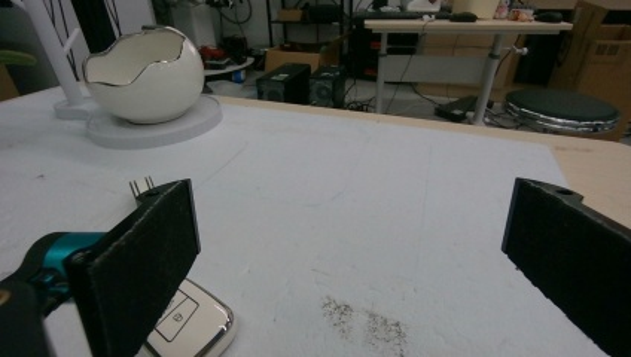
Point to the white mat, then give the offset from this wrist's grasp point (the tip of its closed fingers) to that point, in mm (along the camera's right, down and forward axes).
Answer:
(357,216), offset (25, 24, 147)

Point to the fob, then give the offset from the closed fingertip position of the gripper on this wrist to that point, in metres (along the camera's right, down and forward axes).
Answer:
(189,325), offset (-0.073, 0.069, 0.053)

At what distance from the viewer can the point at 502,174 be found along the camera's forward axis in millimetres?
306

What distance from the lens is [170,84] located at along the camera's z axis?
0.36m

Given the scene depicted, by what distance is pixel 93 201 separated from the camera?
0.28m

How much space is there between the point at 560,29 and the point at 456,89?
3.780 feet

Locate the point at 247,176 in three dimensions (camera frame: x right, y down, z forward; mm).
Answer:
(-66, -1, 316)

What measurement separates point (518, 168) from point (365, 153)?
5.90 inches

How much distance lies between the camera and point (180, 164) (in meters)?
0.34

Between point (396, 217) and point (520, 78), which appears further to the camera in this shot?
point (520, 78)

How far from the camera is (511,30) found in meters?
1.22

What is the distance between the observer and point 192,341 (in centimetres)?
15.8

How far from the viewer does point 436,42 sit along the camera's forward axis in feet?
6.25

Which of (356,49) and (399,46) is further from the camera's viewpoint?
(356,49)

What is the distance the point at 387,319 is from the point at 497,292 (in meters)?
0.07

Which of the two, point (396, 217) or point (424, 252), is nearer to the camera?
point (424, 252)

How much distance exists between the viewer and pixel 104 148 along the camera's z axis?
0.38 m

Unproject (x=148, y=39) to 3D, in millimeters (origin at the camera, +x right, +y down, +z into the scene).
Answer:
(-217, -180, 417)

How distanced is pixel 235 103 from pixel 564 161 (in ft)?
1.52
